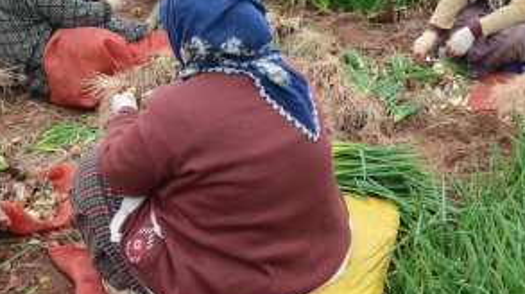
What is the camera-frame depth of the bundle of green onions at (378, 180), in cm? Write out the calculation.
Edge pixels: (334, 173), (433, 180)
True span across the view ≈ 28.1 cm
Apparent span = √((433 - 334)² + (180 - 173)²) = 99 px
Focal length ≈ 770 px
Distance from the camera = focal length · true span / apparent span = 770 · 28.1 / 99 = 218.6 cm
